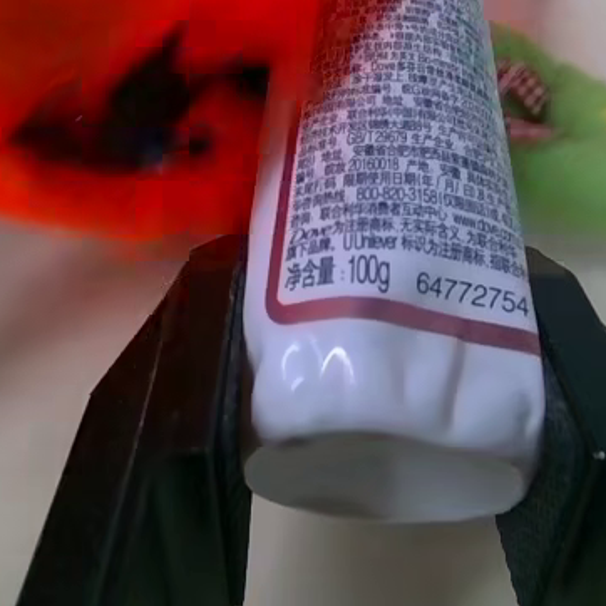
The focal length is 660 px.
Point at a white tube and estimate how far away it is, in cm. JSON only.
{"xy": [390, 328], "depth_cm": 5.9}
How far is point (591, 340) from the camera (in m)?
0.064
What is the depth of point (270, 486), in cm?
6.6
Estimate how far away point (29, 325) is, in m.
0.119
